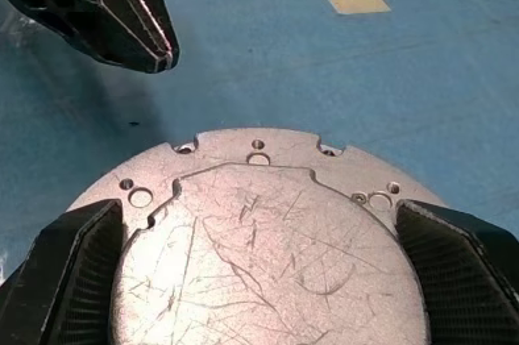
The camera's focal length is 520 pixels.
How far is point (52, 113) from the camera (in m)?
0.177
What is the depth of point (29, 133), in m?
0.172
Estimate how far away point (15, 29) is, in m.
0.200
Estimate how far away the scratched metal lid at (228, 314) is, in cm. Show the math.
Physical size ≈ 5.0 cm
Edge pixels: (112, 326), (421, 295)
Size in pixels = √((421 - 112)² + (326 - 295)²) = 311 px
Depth = focal length · physical size / size in pixels = 520 · 5.0 / 311 = 8.4 cm
